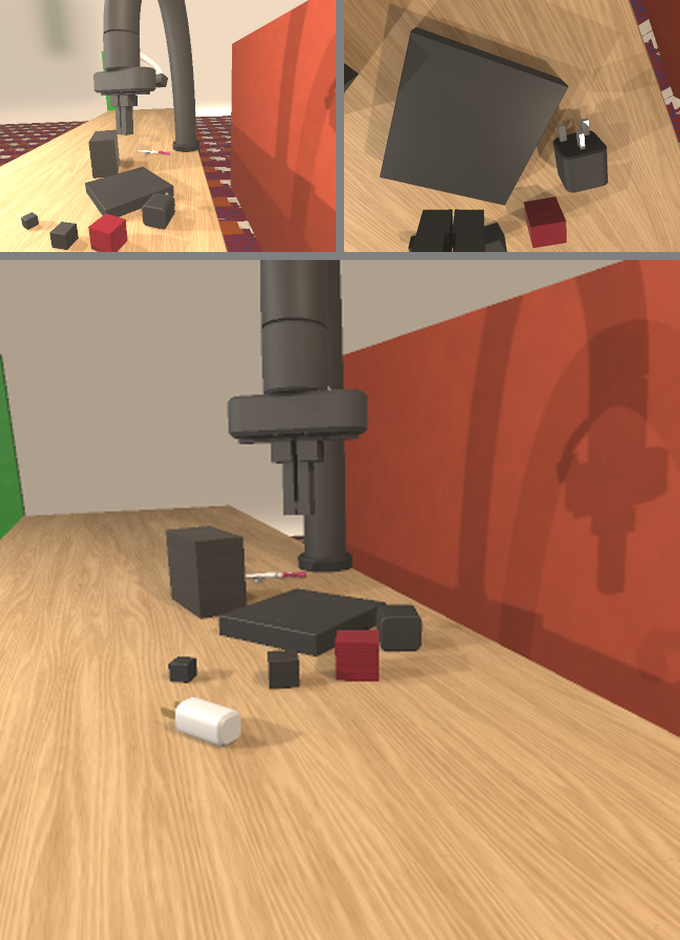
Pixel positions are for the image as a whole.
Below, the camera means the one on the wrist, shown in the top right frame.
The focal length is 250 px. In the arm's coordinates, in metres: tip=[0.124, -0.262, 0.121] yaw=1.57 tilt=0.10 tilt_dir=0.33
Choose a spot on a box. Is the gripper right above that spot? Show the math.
Box: pixel (466, 119)
Where the gripper would land: (459, 126)
Gap right in the image ≈ 0.005 m
Gap up in the image ≈ 0.007 m
Image right, in the arm's axes = (cos(yaw), sin(yaw)) = (cos(1.57), sin(1.57)) = (0.001, 1.000)
Image up, in the arm's axes = (-sin(yaw), cos(yaw)) = (-1.000, 0.001)
Move = gap right * image right + gap up * image up = 0.005 * (0.001, 1.000) + 0.007 * (-1.000, 0.001) = (-0.007, 0.005) m
New position = tip + move = (0.124, -0.262) + (-0.007, 0.005) = (0.117, -0.257) m
Length of the move = sqrt((-0.007)^2 + 0.005^2) = 0.009 m
Lined up (within 0.02 m)? 0.009 < 0.02, so yes
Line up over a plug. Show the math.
Plug: pixel (580, 159)
Where the gripper would land: (459, 126)
Gap right in the image ≈ 0.107 m
Gap up in the image ≈ -0.026 m
Image right, in the arm's axes = (cos(yaw), sin(yaw)) = (cos(1.57), sin(1.57)) = (0.001, 1.000)
Image up, in the arm's axes = (-sin(yaw), cos(yaw)) = (-1.000, 0.001)
Move = gap right * image right + gap up * image up = 0.107 * (0.001, 1.000) + (-0.026) * (-1.000, 0.001) = (0.026, 0.107) m
New position = tip + move = (0.124, -0.262) + (0.026, 0.107) = (0.150, -0.155) m
Length of the move = sqrt(0.026^2 + 0.107^2) = 0.110 m
Lined up before moving (within 0.02 m)? 0.110 >= 0.02, so no
